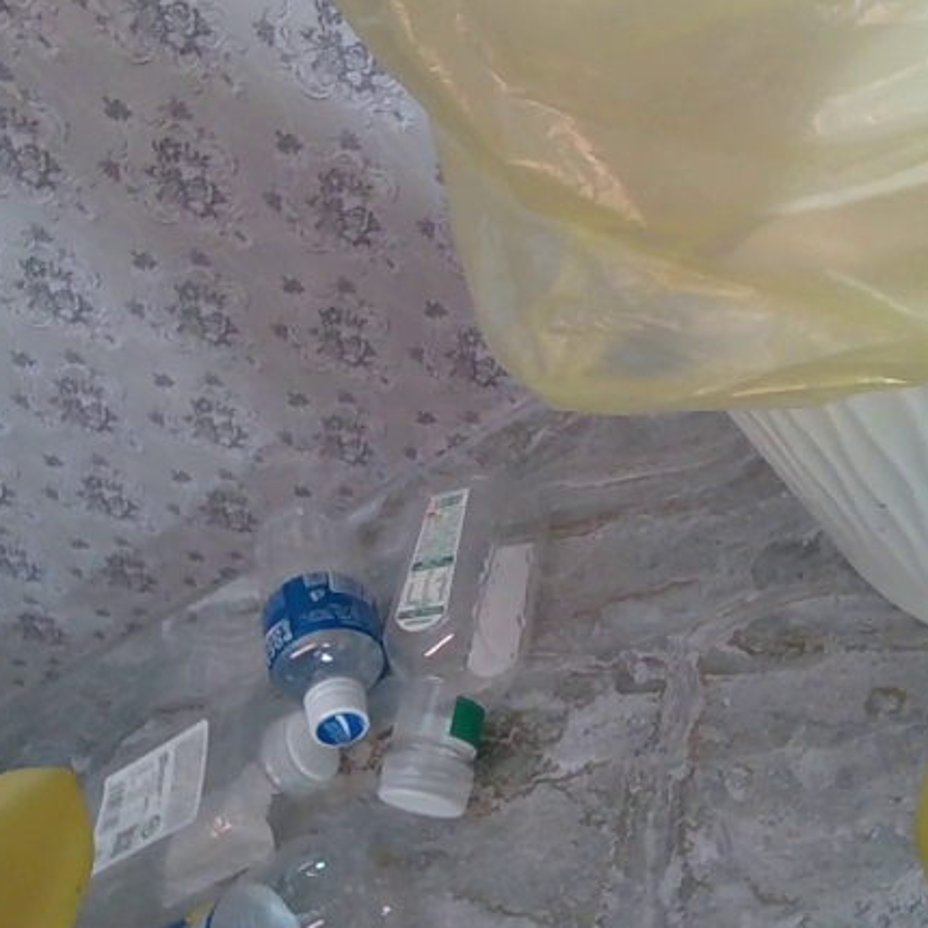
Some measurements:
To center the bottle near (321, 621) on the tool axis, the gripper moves 3.6 inches to the left and 7.2 inches down.
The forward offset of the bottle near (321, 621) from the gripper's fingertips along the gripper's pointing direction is 11.8 inches.
